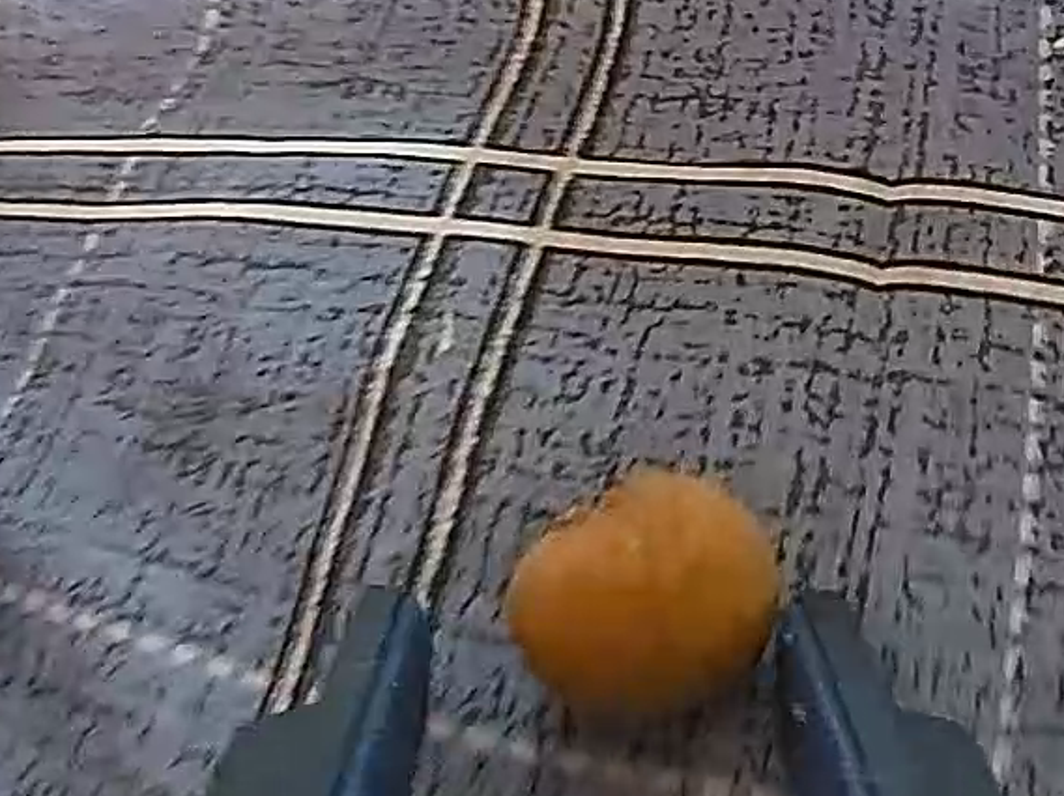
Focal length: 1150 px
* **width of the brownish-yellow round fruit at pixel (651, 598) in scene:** 1.2 inches
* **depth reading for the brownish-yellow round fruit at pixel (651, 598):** 4.5 inches
